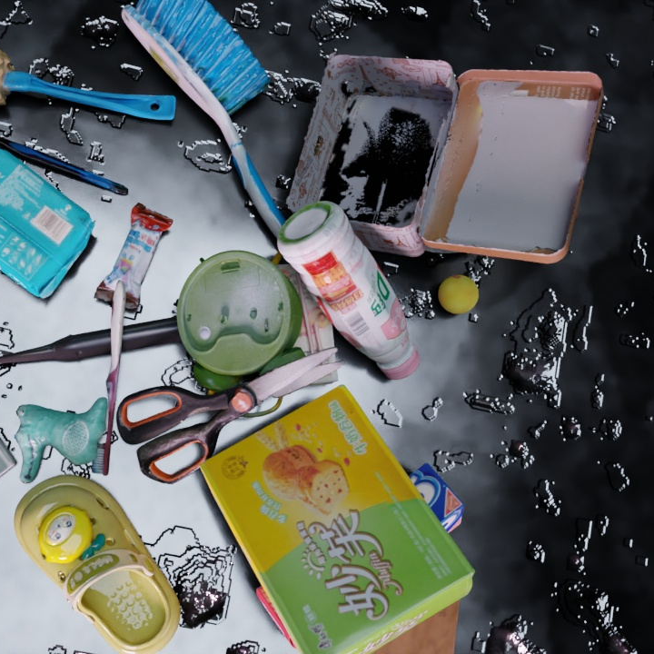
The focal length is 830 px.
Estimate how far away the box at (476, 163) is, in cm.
78.7
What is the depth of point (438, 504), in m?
0.759
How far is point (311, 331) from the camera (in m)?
0.802
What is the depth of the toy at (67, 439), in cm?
78.0
